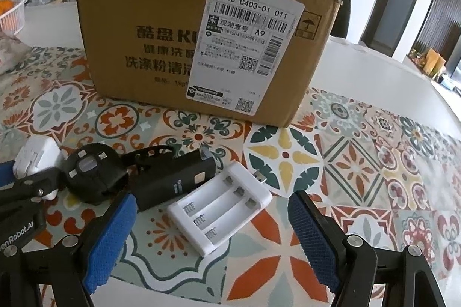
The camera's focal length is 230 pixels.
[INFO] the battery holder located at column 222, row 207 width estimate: 5 centimeters
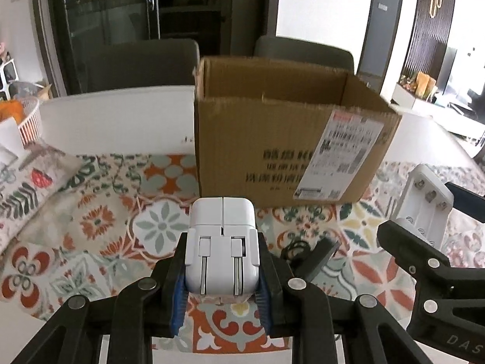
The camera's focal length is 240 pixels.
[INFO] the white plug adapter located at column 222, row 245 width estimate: 3 centimeters
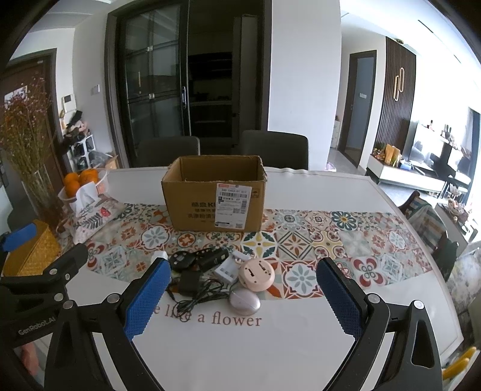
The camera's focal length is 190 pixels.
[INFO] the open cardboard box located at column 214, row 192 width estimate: 24 centimeters
